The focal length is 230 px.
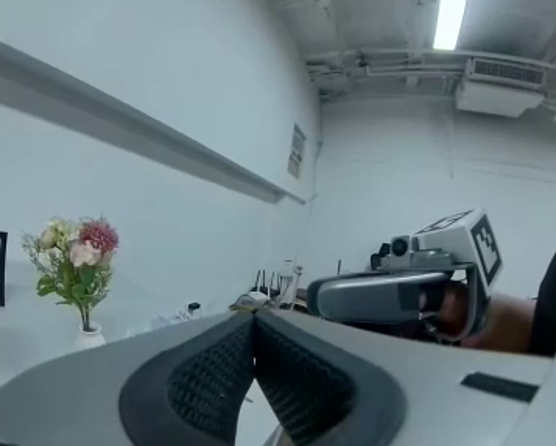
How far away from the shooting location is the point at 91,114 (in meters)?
0.746

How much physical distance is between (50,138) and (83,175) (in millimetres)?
207

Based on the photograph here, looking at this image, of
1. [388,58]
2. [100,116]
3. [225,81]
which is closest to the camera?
[100,116]

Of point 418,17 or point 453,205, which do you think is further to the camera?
point 453,205

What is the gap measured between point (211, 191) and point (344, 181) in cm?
190.4

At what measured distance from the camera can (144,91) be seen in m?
0.811

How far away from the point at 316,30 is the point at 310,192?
1.862 meters

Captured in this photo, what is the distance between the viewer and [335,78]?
2.592m

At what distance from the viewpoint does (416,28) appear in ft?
5.502

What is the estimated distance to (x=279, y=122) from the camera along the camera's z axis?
2.005 meters

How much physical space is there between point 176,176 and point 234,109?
1.899 ft

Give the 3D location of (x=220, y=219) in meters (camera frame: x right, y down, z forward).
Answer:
(-0.426, -0.026, 1.703)

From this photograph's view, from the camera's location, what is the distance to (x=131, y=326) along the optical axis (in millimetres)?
561

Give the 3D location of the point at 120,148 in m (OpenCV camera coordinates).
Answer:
(-0.726, -0.337, 0.912)

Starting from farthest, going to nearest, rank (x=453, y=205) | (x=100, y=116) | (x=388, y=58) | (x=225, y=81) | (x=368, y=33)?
(x=453, y=205)
(x=388, y=58)
(x=368, y=33)
(x=225, y=81)
(x=100, y=116)

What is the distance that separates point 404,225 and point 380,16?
7.227 ft

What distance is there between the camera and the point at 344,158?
2.932 metres

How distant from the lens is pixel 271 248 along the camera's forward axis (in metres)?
2.576

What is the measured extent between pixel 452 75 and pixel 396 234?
1.927 metres

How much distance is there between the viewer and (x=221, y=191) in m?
1.667

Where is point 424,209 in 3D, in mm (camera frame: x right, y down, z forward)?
(1695, -128, 2533)

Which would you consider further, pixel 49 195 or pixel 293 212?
pixel 293 212

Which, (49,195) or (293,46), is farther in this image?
(293,46)
